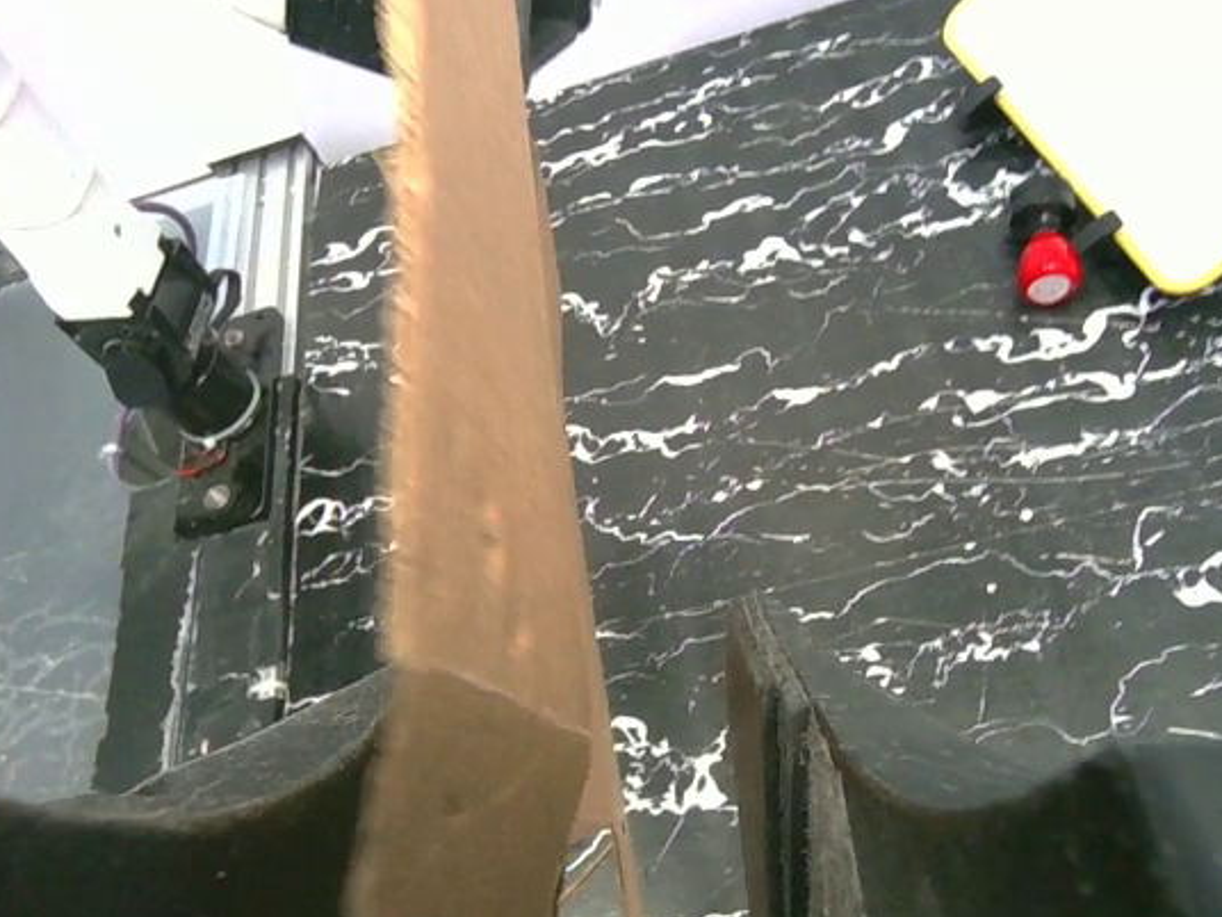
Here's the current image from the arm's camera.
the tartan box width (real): no tartan box in this image
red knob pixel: x=1047, y=263
